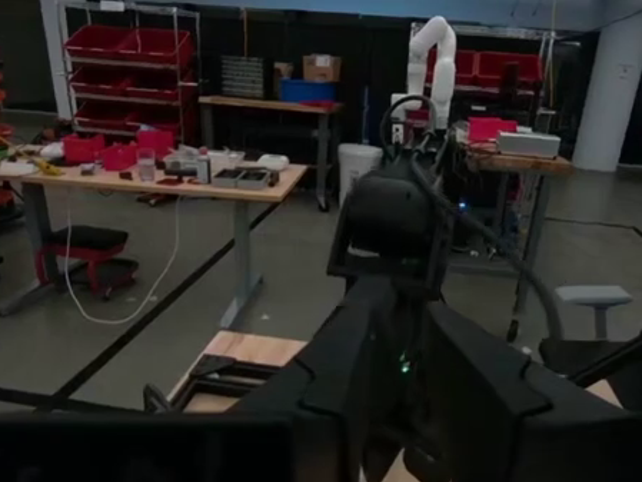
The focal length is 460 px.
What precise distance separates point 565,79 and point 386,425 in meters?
6.194

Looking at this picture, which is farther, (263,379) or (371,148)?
(371,148)

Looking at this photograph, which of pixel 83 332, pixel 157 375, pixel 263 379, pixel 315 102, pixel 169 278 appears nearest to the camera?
pixel 263 379

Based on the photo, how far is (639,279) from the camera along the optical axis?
329.0 centimetres

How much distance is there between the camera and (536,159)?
221.3cm

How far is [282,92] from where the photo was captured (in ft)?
15.300

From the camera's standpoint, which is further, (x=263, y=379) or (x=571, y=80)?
(x=571, y=80)

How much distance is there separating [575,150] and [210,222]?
4556 mm

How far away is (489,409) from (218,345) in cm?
88.8

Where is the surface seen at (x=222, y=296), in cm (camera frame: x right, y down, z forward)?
(-62.3, 35.8, 302.4)

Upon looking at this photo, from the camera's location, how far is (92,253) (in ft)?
9.613

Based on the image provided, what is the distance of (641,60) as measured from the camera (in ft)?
16.897

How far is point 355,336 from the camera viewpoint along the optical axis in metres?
0.083

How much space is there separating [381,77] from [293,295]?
280.7 cm

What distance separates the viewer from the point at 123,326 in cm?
266.4

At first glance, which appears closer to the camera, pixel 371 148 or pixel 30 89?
pixel 371 148

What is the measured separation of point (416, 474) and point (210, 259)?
333.7 centimetres

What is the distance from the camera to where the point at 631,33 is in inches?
200.04

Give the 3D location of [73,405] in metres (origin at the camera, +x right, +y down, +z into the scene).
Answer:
(-1.061, 0.710, 2.071)

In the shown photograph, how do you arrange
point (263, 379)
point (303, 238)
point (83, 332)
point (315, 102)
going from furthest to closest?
point (315, 102)
point (303, 238)
point (83, 332)
point (263, 379)

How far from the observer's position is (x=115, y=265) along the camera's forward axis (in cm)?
318.8

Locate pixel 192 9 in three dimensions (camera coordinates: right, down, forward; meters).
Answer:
(-1.321, -2.399, 4.934)

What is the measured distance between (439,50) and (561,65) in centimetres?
409.5
